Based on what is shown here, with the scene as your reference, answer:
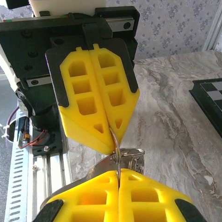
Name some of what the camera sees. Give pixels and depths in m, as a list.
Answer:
- keys (131,160): 0.113 m

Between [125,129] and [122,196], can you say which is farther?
[125,129]

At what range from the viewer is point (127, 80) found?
0.382 ft

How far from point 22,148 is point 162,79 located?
497 mm

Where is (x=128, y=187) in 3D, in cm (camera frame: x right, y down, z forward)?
(0.7, 3.1, 7.2)

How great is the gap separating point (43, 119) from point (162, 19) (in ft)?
1.979

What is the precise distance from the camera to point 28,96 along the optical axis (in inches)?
14.98

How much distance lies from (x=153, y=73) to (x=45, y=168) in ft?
1.613

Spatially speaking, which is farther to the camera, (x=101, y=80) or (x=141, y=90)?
(x=141, y=90)

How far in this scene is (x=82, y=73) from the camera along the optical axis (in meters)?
0.118

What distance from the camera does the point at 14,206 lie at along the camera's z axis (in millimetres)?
359

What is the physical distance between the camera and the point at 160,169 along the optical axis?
409 millimetres

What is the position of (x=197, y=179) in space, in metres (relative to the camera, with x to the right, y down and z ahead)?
(0.192, 0.151, 0.391)

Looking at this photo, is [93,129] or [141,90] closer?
[93,129]

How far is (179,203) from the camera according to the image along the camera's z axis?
60 millimetres

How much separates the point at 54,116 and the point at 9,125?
13.6 cm

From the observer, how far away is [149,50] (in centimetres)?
80.1

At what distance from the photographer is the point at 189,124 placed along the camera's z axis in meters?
0.502
